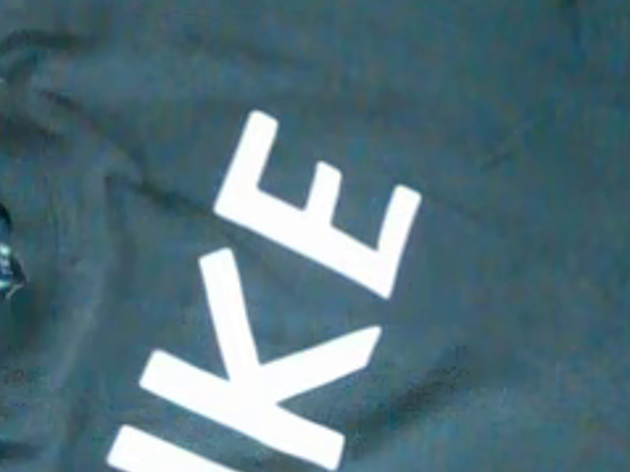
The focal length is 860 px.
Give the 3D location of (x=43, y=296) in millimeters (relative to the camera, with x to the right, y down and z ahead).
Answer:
(-95, 21, 300)

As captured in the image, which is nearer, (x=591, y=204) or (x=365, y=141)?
(x=365, y=141)

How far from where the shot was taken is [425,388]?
0.36 meters

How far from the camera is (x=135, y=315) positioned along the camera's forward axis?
31.5cm

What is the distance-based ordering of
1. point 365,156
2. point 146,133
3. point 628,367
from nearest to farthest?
point 146,133
point 365,156
point 628,367

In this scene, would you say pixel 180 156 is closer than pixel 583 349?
Yes

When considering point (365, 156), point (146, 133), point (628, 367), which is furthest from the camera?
point (628, 367)

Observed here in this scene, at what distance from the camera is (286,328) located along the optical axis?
13.40 inches

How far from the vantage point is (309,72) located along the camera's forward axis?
1.160 feet

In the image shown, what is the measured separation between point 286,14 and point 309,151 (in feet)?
0.19

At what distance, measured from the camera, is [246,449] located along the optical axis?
32.8 centimetres

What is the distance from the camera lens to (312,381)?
0.34m

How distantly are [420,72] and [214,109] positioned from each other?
95 millimetres

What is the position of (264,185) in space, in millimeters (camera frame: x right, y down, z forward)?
(-20, -20, 341)

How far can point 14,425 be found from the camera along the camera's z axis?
294 mm

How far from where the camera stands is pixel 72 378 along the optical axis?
0.30 meters

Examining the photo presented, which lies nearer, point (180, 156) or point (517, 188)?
point (180, 156)

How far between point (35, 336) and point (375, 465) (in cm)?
14.3

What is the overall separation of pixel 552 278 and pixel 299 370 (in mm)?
129

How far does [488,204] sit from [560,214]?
3.8 centimetres

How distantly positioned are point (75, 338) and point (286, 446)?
0.302 ft

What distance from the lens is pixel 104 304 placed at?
0.31 m

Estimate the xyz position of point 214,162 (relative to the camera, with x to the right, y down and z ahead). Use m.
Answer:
(-0.039, -0.029, 0.334)
